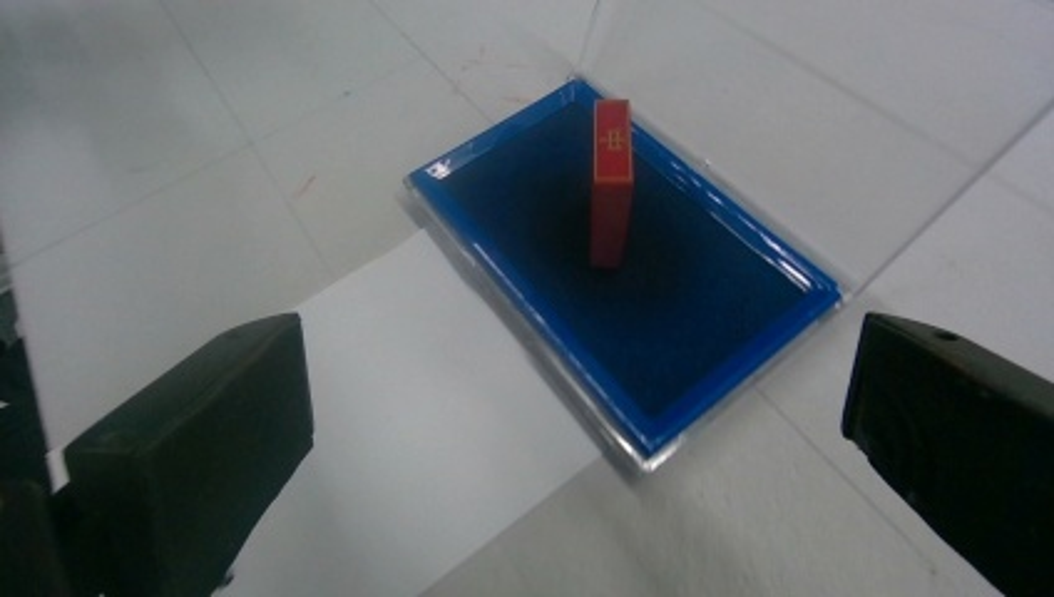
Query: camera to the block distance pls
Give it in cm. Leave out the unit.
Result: 14.2
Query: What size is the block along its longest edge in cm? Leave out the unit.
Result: 5.1
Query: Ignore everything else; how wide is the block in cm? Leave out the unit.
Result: 1.0
